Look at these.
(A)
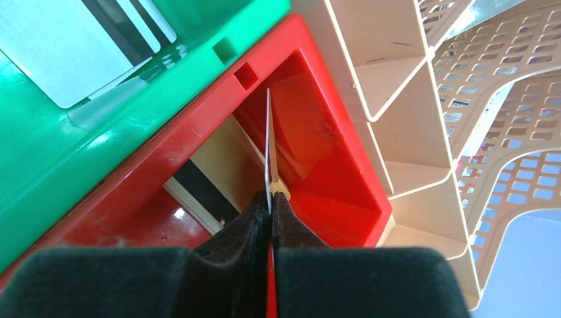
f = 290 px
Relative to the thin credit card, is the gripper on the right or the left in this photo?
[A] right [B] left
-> A
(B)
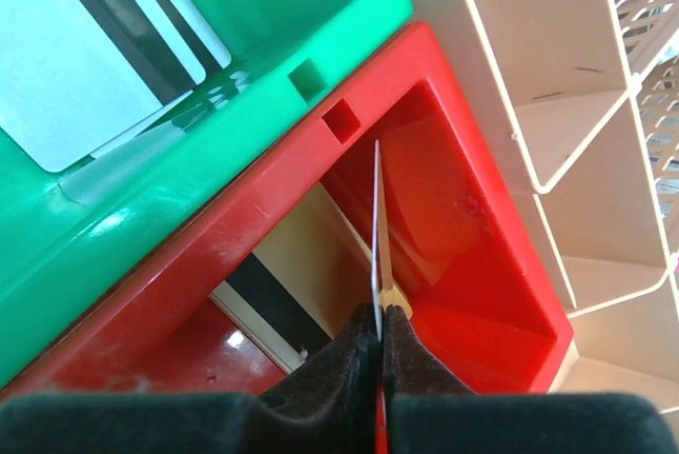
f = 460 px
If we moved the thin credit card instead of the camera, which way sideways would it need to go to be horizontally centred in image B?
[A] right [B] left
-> A
